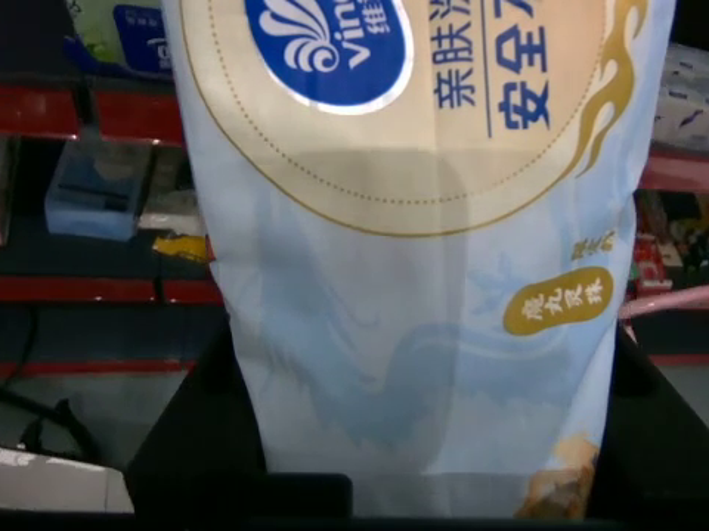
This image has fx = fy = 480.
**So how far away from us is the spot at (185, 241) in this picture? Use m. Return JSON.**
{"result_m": 0.757}

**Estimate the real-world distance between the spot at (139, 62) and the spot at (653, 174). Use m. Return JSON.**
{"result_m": 0.485}

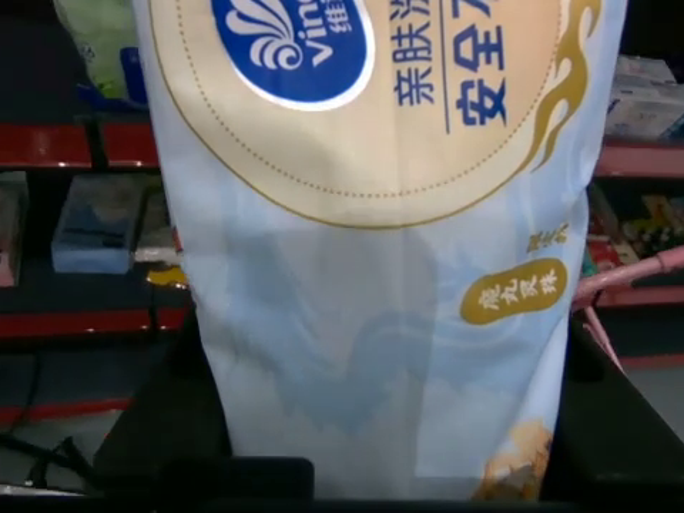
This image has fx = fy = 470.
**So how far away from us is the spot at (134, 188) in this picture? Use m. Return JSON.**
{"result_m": 0.817}

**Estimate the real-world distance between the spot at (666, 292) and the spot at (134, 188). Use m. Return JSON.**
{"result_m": 1.067}

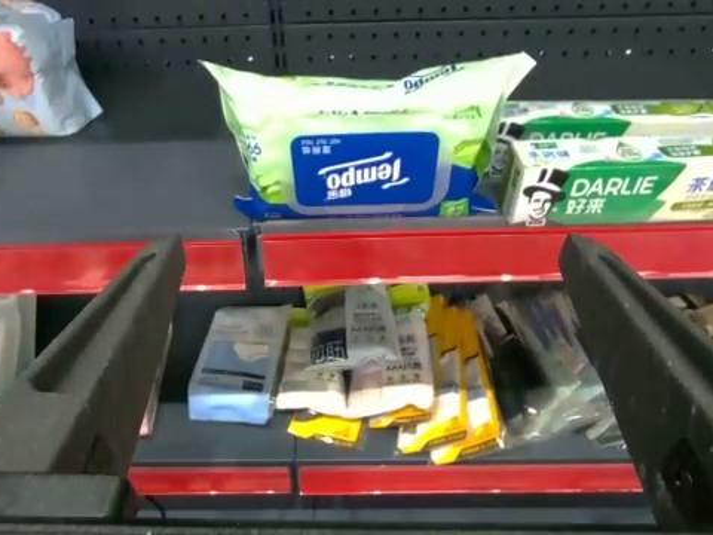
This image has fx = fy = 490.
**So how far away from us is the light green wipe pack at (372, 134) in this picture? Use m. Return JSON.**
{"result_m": 0.312}

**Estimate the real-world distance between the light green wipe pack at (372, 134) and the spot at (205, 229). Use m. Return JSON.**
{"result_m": 0.147}

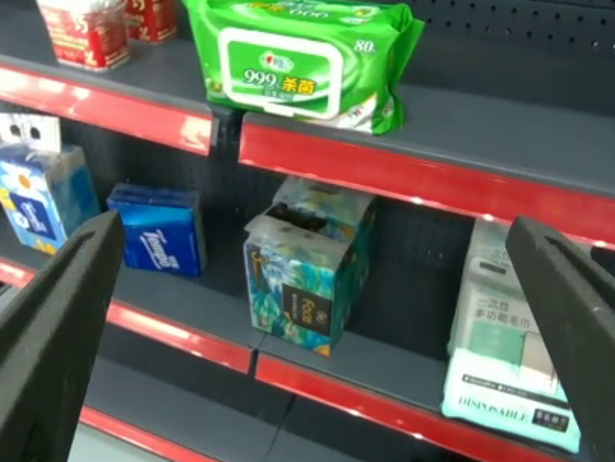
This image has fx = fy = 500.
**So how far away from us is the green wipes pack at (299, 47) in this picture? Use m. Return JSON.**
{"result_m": 0.432}

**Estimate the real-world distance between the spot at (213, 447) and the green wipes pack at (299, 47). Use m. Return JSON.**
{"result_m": 0.829}

